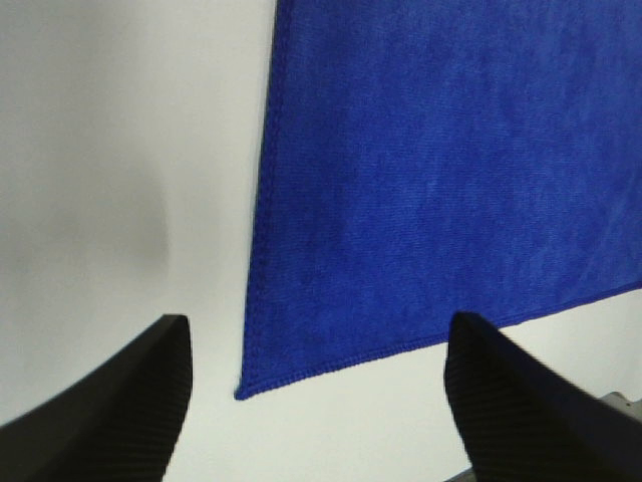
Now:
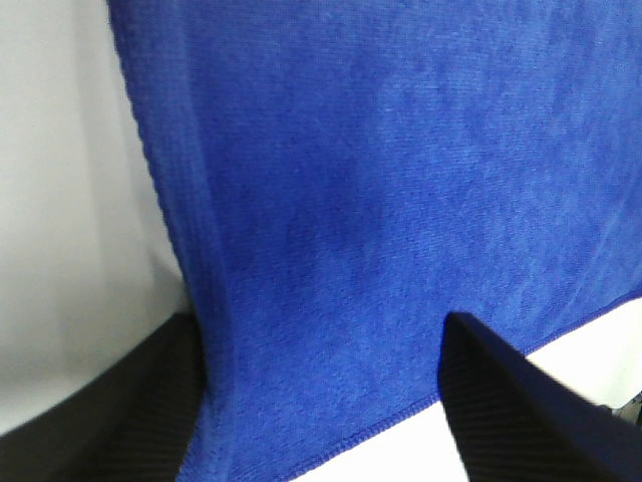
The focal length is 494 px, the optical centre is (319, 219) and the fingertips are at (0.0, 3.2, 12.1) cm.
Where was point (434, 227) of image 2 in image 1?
[477, 181]
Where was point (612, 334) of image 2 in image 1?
[622, 318]
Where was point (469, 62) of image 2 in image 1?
[503, 58]
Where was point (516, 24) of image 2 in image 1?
[536, 35]
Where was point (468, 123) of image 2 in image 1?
[503, 103]
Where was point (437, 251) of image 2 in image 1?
[479, 201]
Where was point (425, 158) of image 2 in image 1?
[471, 124]
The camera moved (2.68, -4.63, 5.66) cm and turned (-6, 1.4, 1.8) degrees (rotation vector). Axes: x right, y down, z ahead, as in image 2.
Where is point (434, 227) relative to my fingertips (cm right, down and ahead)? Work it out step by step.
In image 1: (477, 181)
Lens distortion: small
With the camera's turn undone = (477, 181) rotated by (6, -1.4, -1.8) degrees = (464, 124)
Parallax in y = 124 - 227 = -103 px
Pixels from centre = 124 - 219 = -95 px
Depth = (focal length * move down - pixels from centre * move ahead) / parallax = (494 * (-4.63) - (-95) * 5.66) / (-103) = (-2287.22 - (-537.7)) / (-103) = -1749.52 / (-103) = 17.0 cm
Right of the camera = (x - centre x) * depth / focal length = (434 - 319) * 17.0 / 494 = 4.0 cm
Down from the camera = (y - centre y) * depth / focal length = (227 - 219) * 17.0 / 494 = 0.3 cm
Offset = (right, down, depth) - fingertips = (4.0, 0.3, 17.0) - (0.0, 3.2, 12.1) = (4.0, -2.9, 4.9) cm
Between the fingers? no
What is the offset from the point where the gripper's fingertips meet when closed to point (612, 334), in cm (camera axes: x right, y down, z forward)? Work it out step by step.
In image 1: (622, 318)
Lens distortion: small
With the camera's turn undone = (622, 318) rotated by (6, -1.4, -1.8) degrees = (604, 255)
Parallax in y = 255 - 334 = -79 px
Pixels from centre = 255 - 219 = 36 px
Depth = (focal length * move down - pixels from centre * move ahead) / parallax = (494 * (-4.63) - 36 * 5.66) / (-79) = (-2287.22 - 203.76) / (-79) = -2490.98 / (-79) = 31.5 cm
Right of the camera: about 18.5 cm
Down from the camera: about 7.3 cm
Offset = (right, down, depth) - fingertips = (18.5, 7.3, 31.5) - (0.0, 3.2, 12.1) = (18.5, 4.1, 19.4) cm
Between the fingers? no
